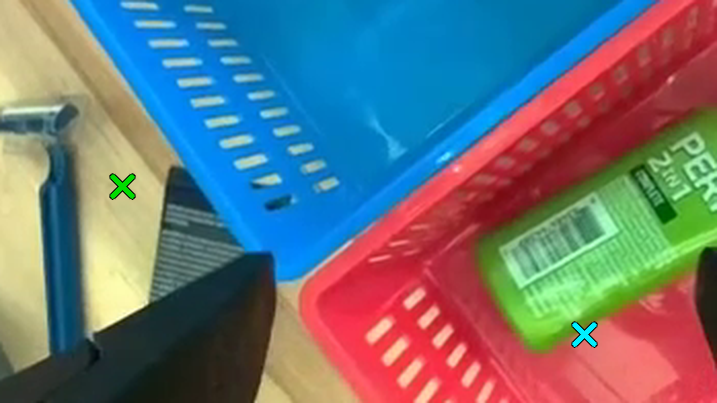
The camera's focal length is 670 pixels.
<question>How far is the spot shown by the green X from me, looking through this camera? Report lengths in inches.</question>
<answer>9.9 inches</answer>
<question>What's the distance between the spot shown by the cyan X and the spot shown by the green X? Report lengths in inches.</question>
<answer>6.6 inches</answer>
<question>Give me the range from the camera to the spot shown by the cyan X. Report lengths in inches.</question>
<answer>7.8 inches</answer>
